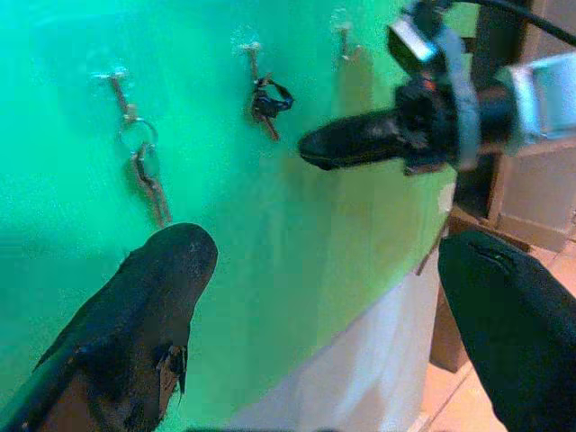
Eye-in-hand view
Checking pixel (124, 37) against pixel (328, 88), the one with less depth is pixel (124, 37).
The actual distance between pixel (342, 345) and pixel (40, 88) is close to 374 mm.
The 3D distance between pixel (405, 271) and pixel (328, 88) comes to 277 mm.
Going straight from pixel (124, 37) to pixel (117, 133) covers 46 mm.
